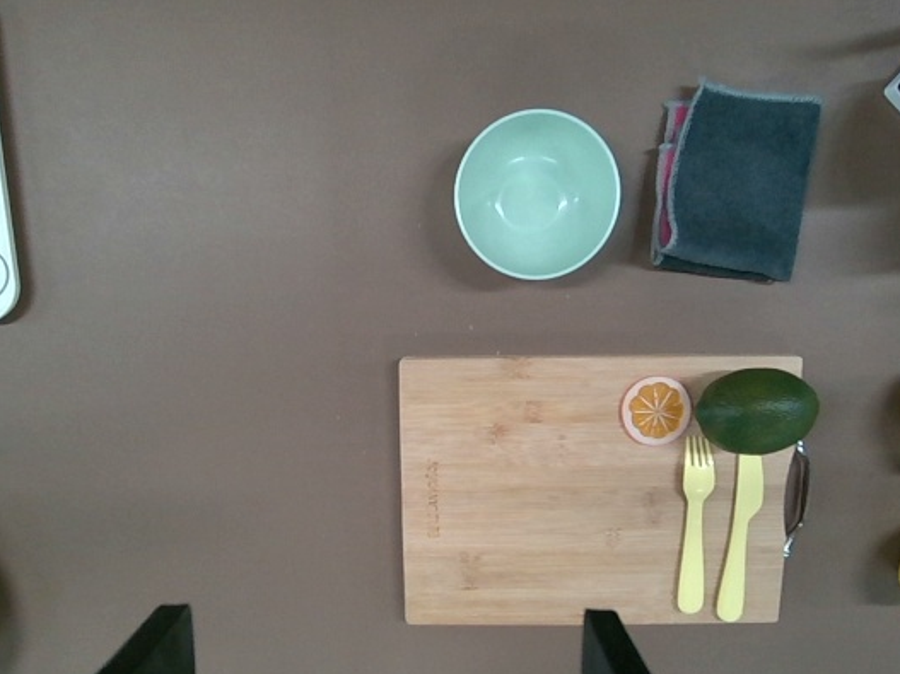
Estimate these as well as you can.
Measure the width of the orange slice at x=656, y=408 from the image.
5.6 centimetres.
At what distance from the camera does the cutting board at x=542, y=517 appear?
56.9 centimetres.
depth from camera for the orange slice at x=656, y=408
54.5 centimetres.
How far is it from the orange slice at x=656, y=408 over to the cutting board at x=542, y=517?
13.4 centimetres.
